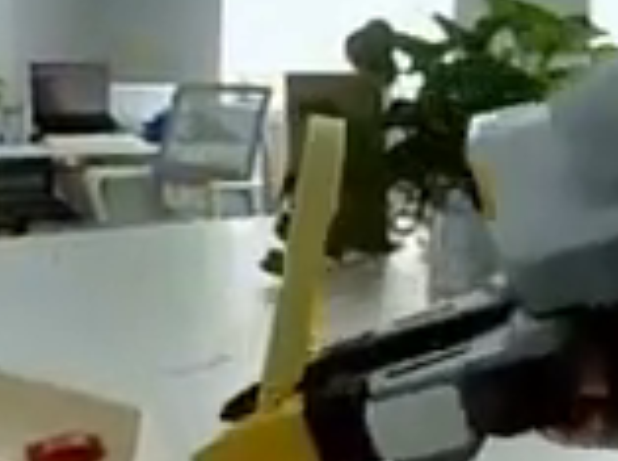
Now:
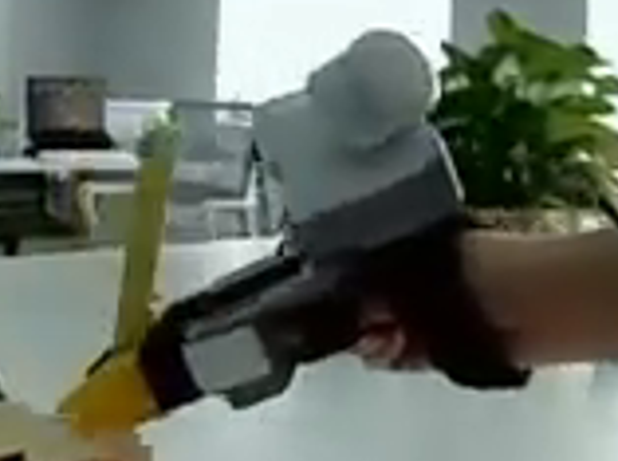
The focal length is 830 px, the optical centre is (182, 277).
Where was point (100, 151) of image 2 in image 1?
[105, 135]
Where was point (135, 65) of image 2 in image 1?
[139, 48]
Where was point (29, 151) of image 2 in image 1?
[34, 137]
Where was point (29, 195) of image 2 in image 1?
[36, 180]
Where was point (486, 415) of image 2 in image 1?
hidden
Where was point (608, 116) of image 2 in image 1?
hidden
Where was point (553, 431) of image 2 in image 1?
hidden
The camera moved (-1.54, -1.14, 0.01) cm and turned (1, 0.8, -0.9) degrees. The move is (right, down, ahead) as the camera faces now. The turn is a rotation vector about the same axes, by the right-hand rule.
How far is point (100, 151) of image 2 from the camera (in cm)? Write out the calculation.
In image 1: (105, 135)
Lens distortion: small
Corrected for the turn = (105, 135) rotated by (-1, -0.8, 0.9) degrees = (96, 148)
Shift in x = 96 − 100 = -4 px, too small to triangulate
Depth by eye ≈ 346.5 cm
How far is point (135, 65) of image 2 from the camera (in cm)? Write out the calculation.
In image 1: (139, 48)
Lens distortion: too large to triangulate
Depth by eye ≈ 501.6 cm
